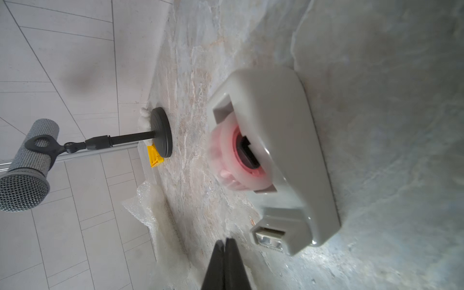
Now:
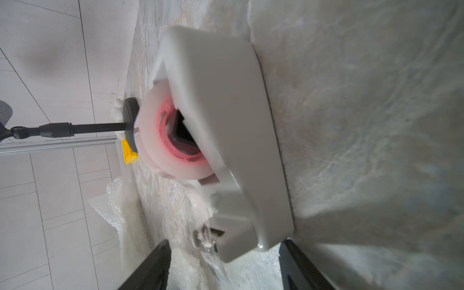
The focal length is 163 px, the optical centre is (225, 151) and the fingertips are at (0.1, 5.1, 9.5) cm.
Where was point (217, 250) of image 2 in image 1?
[280, 246]
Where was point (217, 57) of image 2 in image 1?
[272, 90]
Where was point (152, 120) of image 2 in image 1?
[227, 145]
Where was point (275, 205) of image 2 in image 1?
[325, 208]
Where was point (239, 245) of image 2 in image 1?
[297, 241]
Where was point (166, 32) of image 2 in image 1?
[230, 73]
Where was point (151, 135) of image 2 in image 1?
[228, 157]
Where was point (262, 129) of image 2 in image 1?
[311, 146]
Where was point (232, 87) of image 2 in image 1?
[286, 114]
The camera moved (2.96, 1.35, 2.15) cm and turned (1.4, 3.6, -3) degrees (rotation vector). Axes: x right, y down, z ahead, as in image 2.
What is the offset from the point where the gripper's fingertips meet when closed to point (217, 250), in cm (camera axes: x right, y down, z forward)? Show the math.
Same point in image 1: (280, 246)
Lens distortion: small
With the camera's turn undone = (280, 246) rotated by (-1.4, -3.6, 3) degrees = (264, 252)
Shift in x = 264 - 217 = 47 px
Pixels from centre = 264 - 225 = 39 px
Depth = (focal length × move right - pixels from centre × move ahead) / shift = (163 × 2.96 - 39 × 2.15) / 47 = (482.48 - 83.85) / 47 = 398.63 / 47 = 8.5 cm
Right of the camera ≈ -0.4 cm
Down from the camera ≈ 4.8 cm
From the fingertips = (right, down, depth) - fingertips = (-0.4, 4.8, 8.5) - (0.1, 5.1, 9.5) = (-0.5, -0.3, -1.0) cm
Between the fingers? yes
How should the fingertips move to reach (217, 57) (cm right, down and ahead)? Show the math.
Same point in image 1: (272, 90)
Lens distortion: small
With the camera's turn undone = (272, 90) rotated by (-1.4, -3.6, 3) degrees = (264, 98)
Shift in x = 264 - 217 = 47 px
Pixels from centre = 264 - 225 = 39 px
Depth = (focal length × move right - pixels from centre × move ahead) / shift = (163 × 2.96 - 39 × 2.15) / 47 = (482.48 - 83.85) / 47 = 398.63 / 47 = 8.5 cm
Right of the camera ≈ -0.4 cm
Down from the camera ≈ -4.6 cm
From the fingertips = (right, down, depth) - fingertips = (-0.4, -4.6, 8.5) - (0.1, 5.1, 9.5) = (-0.5, -9.7, -1.0) cm
Between the fingers? no
